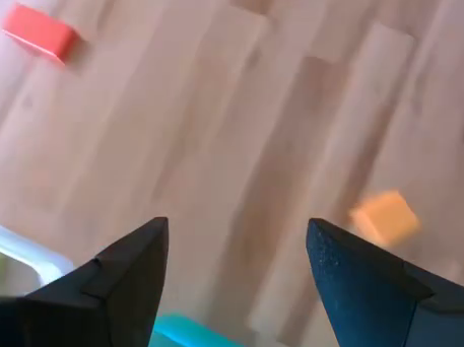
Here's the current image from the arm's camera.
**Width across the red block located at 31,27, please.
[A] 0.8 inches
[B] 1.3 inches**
B

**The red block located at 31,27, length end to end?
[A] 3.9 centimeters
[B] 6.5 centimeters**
B

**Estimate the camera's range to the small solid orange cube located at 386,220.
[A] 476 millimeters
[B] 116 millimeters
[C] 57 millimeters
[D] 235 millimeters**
D

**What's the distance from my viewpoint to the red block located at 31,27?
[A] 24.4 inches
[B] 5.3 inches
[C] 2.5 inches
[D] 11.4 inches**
D

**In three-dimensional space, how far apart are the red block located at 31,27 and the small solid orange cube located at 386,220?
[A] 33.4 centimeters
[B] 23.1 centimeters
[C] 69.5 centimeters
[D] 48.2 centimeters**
A

